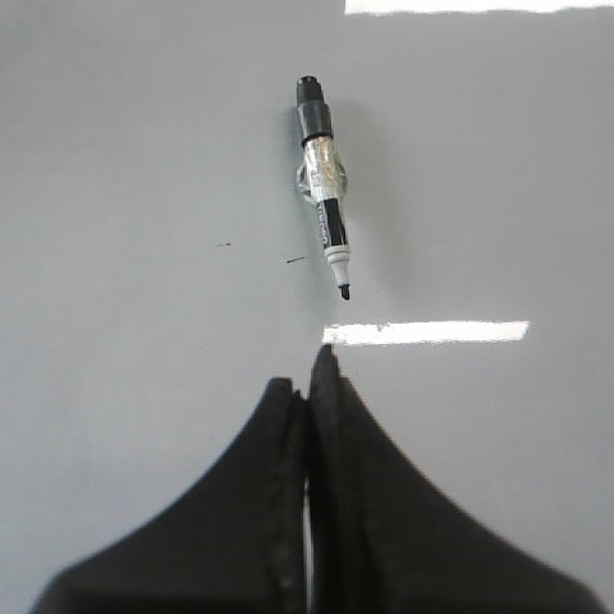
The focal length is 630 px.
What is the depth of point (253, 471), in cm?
7.9
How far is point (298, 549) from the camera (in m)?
0.092
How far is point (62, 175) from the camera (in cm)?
38.1
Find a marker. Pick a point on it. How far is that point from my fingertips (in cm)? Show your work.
Where the fingertips would meet: at (309, 460), depth ≈ 11.6 cm
Marker: at (320, 175), depth ≈ 35.8 cm
Forward = object depth - fingertip depth = 35.8 - 11.6 = 24.2 cm
Right of the fingertips ≈ 0.5 cm
Down from the fingertips ≈ -9.3 cm
Total distance = sqrt(forward^2 + right^2 + down^2) = sqrt(24.2^2 + 0.5^2 + (-9.3)^2) = 25.9 cm
